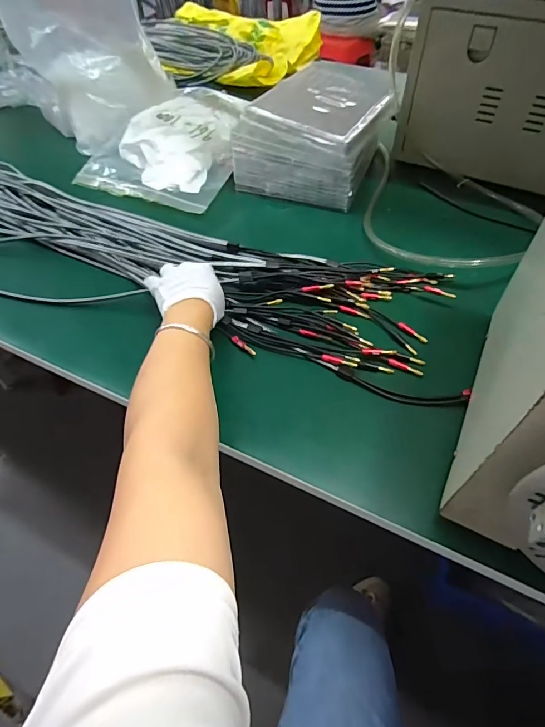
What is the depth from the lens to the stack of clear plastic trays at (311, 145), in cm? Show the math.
Opposite edges: (231, 138), (378, 138)
Physical size parallel to the image plane ≈ 27.9 cm
Apparent size = 378 - 231 = 147 px
Focal length ≈ 400 px
Depth = focal length · physical size / apparent size = 400 · 27.9 / 147 = 75.9 cm
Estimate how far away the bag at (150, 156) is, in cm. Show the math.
Opposite edges: (87, 159), (220, 191)
Physical size parallel to the image plane ≈ 26.2 cm
Apparent size = √((220 - 87)² + (191 - 159)²) = 137 px
Depth = focal length · physical size / apparent size = 400 · 26.2 / 137 = 76.5 cm
